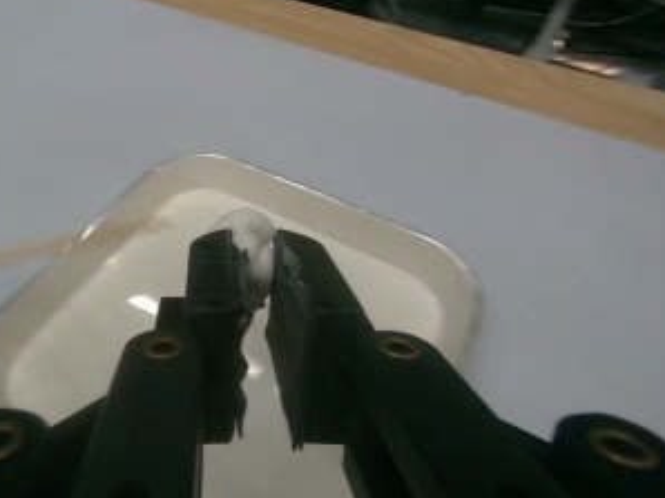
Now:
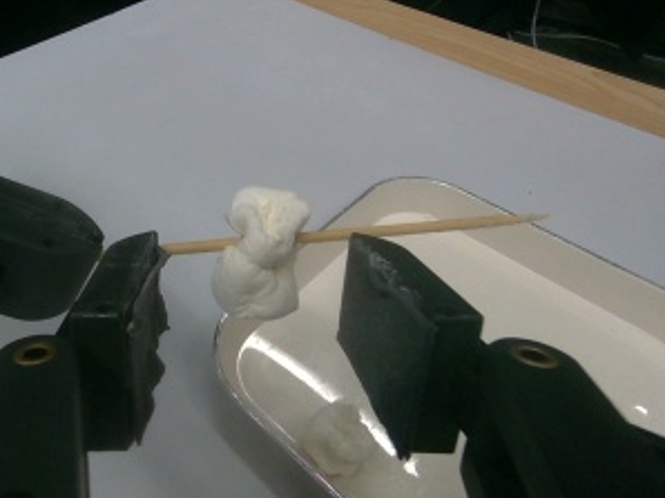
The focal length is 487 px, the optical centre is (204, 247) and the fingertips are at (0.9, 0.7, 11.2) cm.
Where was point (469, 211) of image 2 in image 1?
[248, 180]
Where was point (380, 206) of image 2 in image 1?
[164, 188]
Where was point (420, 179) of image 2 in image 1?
[201, 155]
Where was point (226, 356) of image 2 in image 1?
out of view
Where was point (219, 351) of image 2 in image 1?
out of view
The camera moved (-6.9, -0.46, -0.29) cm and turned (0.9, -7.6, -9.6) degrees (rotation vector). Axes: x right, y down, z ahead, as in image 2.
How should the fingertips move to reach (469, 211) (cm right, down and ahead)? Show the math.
In image 1: (248, 180)
Lens distortion: small
Without the rotation = (248, 180) rotated by (-0.9, 7.6, 9.6) degrees = (324, 200)
Shift in x = 324 - 469 = -145 px
Pixels from centre = 324 - 204 = 120 px
Depth = (focal length * move right - pixels from centre * move ahead) / shift = (487 * (-6.9) - 120 * (-0.29)) / (-145) = (-3360.3 - (-34.8)) / (-145) = -3325.5 / (-145) = 22.9 cm
Right of the camera = (x - centre x) * depth / focal length = (469 - 204) * 22.9 / 487 = 12.5 cm
Down from the camera = (y - centre y) * depth / focal length = (211 - 247) * 22.9 / 487 = -1.7 cm
Offset = (right, down, depth) - fingertips = (12.5, -1.7, 22.9) - (0.9, 0.7, 11.2) = (11.6, -2.4, 11.7) cm
Is that point where the fingertips would close? no
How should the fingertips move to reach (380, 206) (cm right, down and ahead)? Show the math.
In image 1: (164, 188)
Lens distortion: small
Without the rotation = (164, 188) rotated by (-0.9, 7.6, 9.6) degrees = (238, 195)
Shift in x = 238 - 380 = -142 px
Pixels from centre = 238 - 204 = 34 px
Depth = (focal length * move right - pixels from centre * move ahead) / shift = (487 * (-6.9) - 34 * (-0.29)) / (-142) = (-3360.3 - (-9.86)) / (-142) = -3350.44 / (-142) = 23.6 cm
Right of the camera = (x - centre x) * depth / focal length = (380 - 204) * 23.6 / 487 = 8.5 cm
Down from the camera = (y - centre y) * depth / focal length = (206 - 247) * 23.6 / 487 = -2.0 cm
Offset = (right, down, depth) - fingertips = (8.5, -2.0, 23.6) - (0.9, 0.7, 11.2) = (7.6, -2.7, 12.4) cm
Is that point where the fingertips would close? no
